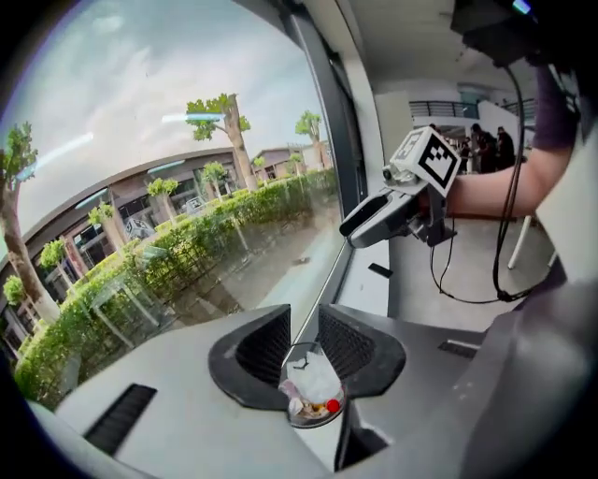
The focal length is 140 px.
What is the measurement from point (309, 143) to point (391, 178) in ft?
1.943

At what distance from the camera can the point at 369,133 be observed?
1.177 m

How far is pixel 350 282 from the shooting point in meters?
0.800

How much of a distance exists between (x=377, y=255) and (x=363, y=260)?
0.101 metres

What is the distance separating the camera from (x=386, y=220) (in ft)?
0.537

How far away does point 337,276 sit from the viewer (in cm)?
80.1

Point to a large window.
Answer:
(188, 188)

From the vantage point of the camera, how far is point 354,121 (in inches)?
45.10

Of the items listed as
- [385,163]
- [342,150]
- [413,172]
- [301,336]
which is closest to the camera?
[413,172]

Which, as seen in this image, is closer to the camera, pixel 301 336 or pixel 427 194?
pixel 427 194

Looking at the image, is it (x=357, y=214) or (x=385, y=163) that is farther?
(x=385, y=163)

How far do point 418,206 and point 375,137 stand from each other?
5.120ft

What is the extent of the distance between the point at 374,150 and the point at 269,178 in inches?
54.23

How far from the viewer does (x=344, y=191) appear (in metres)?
0.871

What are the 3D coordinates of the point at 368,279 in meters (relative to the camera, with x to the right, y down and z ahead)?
(0.393, 0.235, 0.763)

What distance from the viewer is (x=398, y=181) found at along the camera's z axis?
0.163 m

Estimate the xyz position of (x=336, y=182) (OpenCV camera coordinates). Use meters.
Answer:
(0.228, -0.361, 0.856)

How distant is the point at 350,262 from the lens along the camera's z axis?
93.6cm
